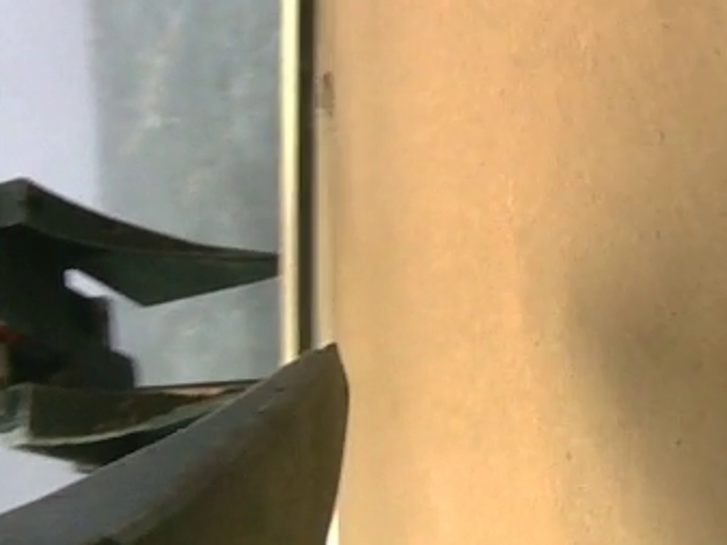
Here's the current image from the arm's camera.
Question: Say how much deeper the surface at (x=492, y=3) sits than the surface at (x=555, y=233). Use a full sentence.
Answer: From the viewpoint, the surface at (x=492, y=3) is farther than the surface at (x=555, y=233) by approximately 2.7 cm.

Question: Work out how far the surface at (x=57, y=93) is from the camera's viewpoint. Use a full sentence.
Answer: In camera coordinates, the surface at (x=57, y=93) has a depth of 90.2 cm.

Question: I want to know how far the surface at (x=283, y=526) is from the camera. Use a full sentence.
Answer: Relative to the camera, the surface at (x=283, y=526) sits at a depth of 11.8 cm.

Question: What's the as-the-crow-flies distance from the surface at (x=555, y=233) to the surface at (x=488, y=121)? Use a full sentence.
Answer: The distance of the surface at (x=555, y=233) from the surface at (x=488, y=121) is about 4.2 cm.

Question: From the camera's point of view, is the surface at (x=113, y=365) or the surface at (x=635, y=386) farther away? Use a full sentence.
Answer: Of the surface at (x=635, y=386) and the surface at (x=113, y=365), the more remote from the camera is the surface at (x=113, y=365).

